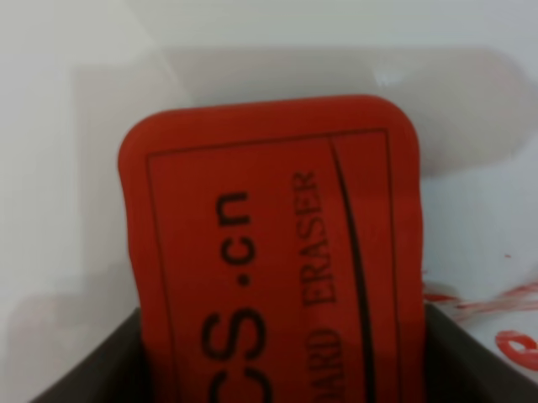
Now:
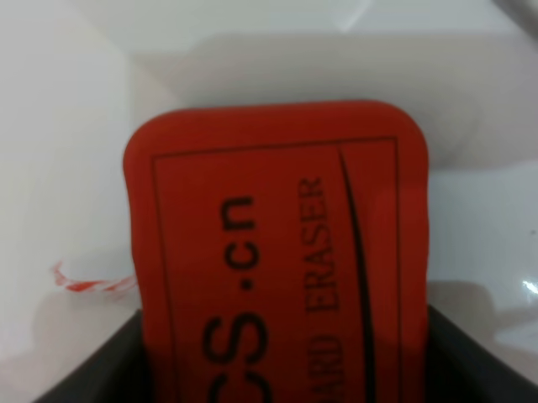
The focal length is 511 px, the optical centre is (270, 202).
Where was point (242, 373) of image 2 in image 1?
moved
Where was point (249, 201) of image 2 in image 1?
moved
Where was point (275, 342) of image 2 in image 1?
moved
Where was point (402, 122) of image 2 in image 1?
moved
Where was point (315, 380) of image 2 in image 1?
moved
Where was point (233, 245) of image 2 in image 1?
moved
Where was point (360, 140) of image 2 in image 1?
moved
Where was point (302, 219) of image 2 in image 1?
moved
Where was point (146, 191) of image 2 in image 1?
moved
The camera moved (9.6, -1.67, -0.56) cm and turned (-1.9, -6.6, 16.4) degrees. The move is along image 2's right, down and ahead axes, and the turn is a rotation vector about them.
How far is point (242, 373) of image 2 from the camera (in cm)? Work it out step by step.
Same point in image 1: it moved, so can't triangulate
Depth ≈ 9.5 cm
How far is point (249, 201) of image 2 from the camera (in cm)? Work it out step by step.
Same point in image 1: it moved, so can't triangulate
Depth ≈ 9.1 cm
